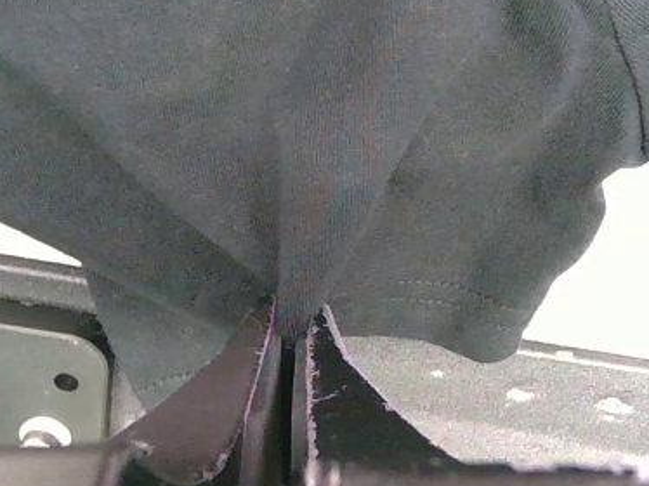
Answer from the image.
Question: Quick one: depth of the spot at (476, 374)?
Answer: 7.1 inches.

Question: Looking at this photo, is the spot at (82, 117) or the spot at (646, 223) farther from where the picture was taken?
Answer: The spot at (646, 223).

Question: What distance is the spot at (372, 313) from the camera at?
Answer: 6.4 inches.

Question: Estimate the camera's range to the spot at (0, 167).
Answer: 5.6 inches.

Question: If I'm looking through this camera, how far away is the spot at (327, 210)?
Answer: 5.6 inches.

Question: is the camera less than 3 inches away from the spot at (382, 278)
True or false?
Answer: False.

